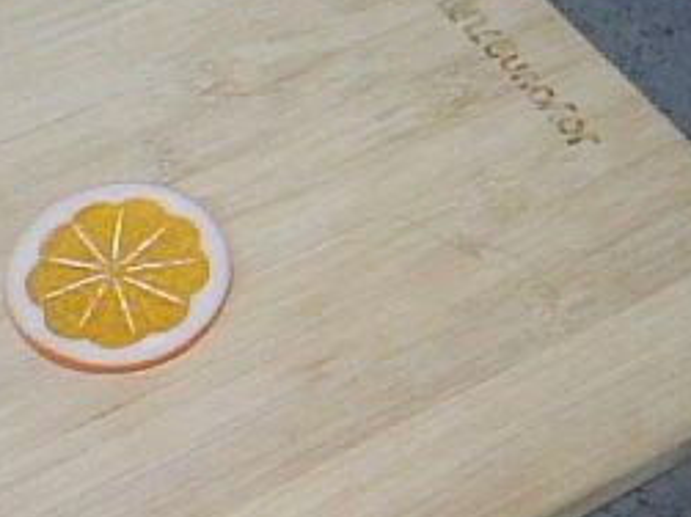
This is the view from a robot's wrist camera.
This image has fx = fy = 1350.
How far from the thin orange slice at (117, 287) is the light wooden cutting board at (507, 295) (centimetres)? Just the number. 10.0
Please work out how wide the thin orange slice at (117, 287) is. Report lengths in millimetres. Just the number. 57
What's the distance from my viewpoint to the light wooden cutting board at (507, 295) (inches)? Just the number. 13.6
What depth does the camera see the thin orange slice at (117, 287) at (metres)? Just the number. 0.343
